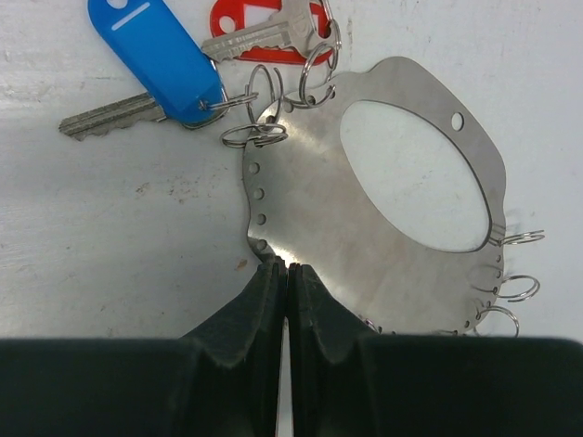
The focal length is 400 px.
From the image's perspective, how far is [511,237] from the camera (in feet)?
0.758

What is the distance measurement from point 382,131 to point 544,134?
0.122 meters

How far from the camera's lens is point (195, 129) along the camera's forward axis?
13.7 cm

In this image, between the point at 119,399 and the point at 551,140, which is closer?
the point at 119,399

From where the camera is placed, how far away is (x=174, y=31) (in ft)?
0.410

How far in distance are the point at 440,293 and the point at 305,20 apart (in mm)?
146

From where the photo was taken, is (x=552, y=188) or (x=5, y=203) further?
(x=552, y=188)

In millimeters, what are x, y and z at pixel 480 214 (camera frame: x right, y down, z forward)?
(102, -2, 216)

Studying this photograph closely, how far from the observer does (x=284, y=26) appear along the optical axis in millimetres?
147

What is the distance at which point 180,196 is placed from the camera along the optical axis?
0.457ft

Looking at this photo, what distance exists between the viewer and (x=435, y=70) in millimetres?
185

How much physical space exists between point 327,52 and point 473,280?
0.474 feet

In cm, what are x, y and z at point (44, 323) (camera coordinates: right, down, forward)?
(-7.7, 3.3, 12.5)

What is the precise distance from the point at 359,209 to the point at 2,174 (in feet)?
0.421

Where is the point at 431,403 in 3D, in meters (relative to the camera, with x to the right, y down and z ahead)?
(0.011, 0.014, 0.031)

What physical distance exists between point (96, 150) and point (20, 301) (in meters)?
0.051

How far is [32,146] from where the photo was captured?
11.6 centimetres

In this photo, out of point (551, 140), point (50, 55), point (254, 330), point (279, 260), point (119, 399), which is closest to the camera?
point (119, 399)

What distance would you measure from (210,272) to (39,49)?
0.286 feet

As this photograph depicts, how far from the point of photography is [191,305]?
0.484 ft

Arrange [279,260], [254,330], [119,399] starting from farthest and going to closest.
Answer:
[279,260], [254,330], [119,399]

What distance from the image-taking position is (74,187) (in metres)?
0.123

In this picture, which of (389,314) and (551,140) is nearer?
(389,314)
